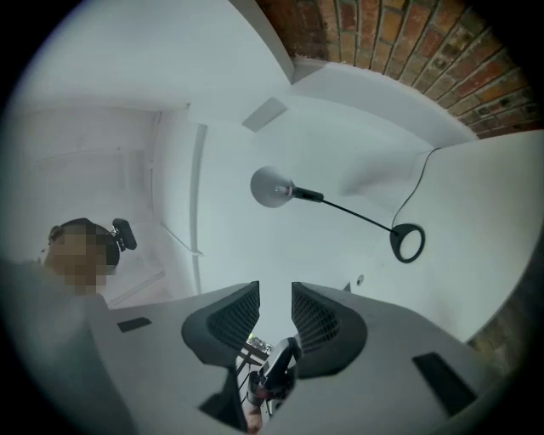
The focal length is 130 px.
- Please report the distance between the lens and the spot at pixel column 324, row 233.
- 25.1 inches
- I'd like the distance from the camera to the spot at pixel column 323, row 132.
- 20.2 inches
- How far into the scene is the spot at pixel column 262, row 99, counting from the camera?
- 17.3 inches
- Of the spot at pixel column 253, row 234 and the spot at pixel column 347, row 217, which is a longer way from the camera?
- the spot at pixel column 253, row 234
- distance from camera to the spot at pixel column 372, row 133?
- 16.7 inches
